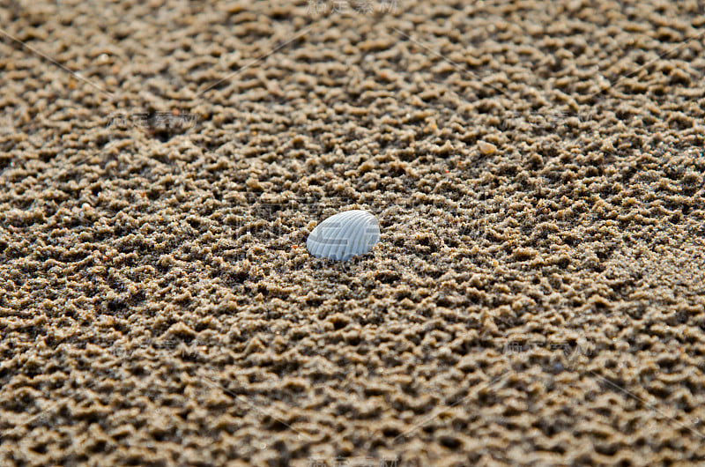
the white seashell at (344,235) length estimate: 2.4 cm
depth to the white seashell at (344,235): 30.0 cm
